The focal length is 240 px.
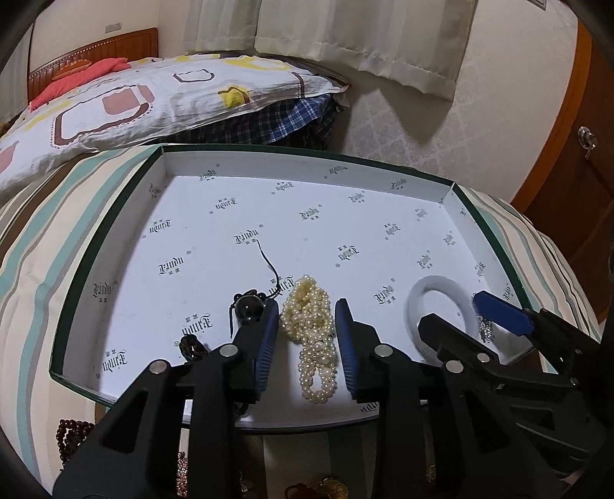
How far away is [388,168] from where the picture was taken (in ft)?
0.749

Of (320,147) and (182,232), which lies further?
(320,147)

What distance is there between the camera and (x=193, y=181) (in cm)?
20.2

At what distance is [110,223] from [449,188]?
0.337m

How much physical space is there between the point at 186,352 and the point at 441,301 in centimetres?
17.8

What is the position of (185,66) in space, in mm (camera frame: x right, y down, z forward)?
(-419, -624, 552)

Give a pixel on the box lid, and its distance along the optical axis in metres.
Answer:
[115, 215], 0.124 metres

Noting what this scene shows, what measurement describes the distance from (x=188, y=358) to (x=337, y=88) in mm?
865

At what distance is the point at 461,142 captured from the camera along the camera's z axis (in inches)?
23.40

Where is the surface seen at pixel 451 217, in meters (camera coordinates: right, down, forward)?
(0.173, -0.037, 0.244)

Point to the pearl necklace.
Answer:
(310,330)

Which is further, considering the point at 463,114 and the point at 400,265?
the point at 463,114

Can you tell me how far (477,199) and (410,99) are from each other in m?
0.473

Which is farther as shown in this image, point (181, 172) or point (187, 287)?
point (181, 172)

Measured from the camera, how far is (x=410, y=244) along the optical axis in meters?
0.199

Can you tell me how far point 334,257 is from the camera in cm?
17.3

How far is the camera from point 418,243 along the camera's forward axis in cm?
20.3

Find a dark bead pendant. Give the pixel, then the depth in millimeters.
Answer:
(250,309), 120 millimeters

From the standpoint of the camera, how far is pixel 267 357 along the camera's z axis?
0.088 m

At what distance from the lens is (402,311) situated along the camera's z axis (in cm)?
15.2
